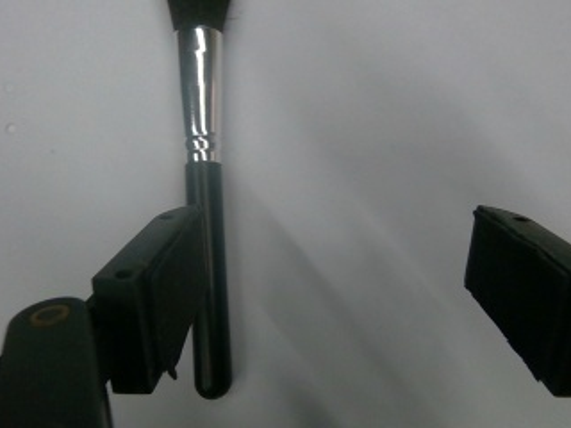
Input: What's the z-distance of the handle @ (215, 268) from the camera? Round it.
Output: It's about 13 centimetres away.
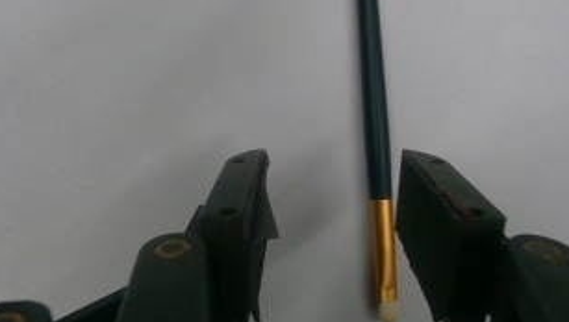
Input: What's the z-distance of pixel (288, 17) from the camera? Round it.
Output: It's about 13 centimetres away.
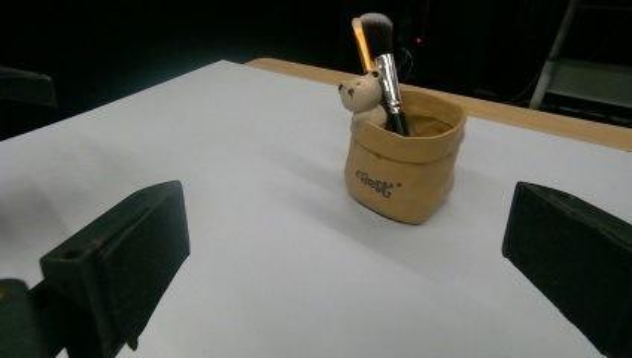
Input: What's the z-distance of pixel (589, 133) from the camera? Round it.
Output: It's about 36 centimetres away.
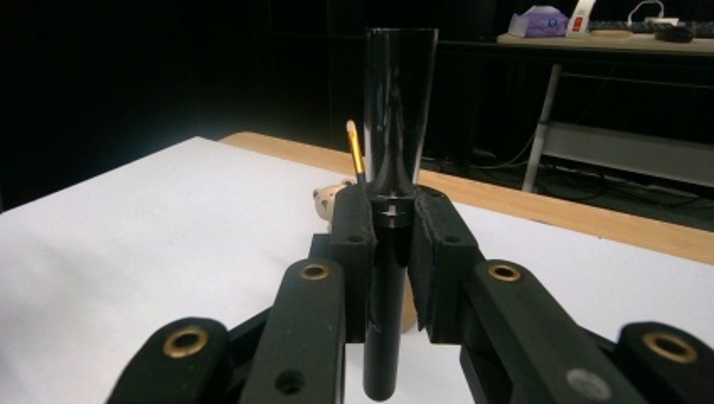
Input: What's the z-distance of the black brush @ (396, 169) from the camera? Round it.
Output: It's about 9 centimetres away.
